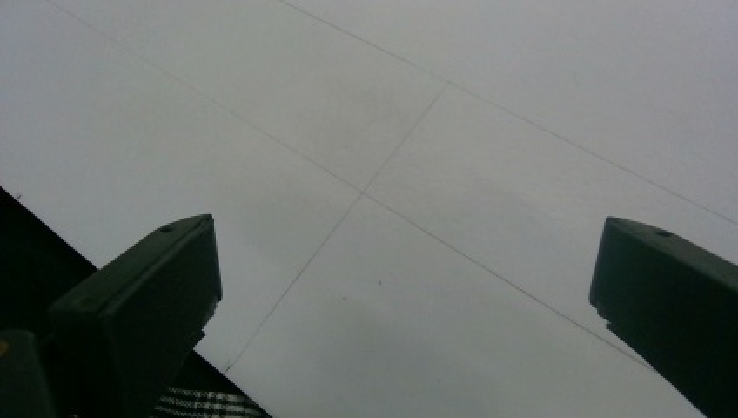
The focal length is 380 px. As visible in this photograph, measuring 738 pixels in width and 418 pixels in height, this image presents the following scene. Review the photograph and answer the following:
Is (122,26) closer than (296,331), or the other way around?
(296,331)

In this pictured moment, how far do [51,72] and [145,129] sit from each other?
8.6cm

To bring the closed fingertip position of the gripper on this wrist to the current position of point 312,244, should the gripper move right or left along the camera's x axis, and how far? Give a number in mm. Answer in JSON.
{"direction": "left", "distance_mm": 37}

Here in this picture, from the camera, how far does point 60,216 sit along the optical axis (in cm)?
20.4

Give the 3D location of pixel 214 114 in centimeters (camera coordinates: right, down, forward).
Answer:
(-9.3, -5.8, 22.9)

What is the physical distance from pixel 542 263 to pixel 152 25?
11.53 inches

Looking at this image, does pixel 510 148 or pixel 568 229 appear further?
pixel 510 148

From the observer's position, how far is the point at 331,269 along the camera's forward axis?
7.46 inches

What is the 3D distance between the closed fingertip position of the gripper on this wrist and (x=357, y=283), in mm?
81

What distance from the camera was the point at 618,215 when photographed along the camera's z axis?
0.20 m

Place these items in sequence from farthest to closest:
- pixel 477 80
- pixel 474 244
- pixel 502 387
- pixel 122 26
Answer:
pixel 122 26
pixel 477 80
pixel 474 244
pixel 502 387

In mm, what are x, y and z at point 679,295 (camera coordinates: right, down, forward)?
(58, 16, 70)

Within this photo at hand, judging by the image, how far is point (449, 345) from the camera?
174 millimetres

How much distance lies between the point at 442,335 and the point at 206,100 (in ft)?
0.64

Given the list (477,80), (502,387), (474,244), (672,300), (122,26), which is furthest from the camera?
(122,26)

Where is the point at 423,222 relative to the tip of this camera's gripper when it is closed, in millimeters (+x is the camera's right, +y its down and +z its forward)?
(21, -2, 86)

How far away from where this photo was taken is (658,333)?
0.246 feet

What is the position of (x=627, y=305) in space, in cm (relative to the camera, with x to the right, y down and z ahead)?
(5.7, 2.1, 8.3)

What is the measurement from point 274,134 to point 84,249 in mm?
117

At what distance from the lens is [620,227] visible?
8.4cm

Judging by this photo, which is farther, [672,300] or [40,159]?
[40,159]

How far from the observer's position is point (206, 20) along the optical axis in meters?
0.26

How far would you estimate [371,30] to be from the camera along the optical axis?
0.26 metres

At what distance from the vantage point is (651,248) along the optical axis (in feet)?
0.25

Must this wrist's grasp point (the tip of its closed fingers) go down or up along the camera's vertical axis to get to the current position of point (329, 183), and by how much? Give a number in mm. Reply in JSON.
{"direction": "up", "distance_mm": 23}

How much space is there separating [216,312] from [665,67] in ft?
1.00

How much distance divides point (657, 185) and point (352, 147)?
169 mm
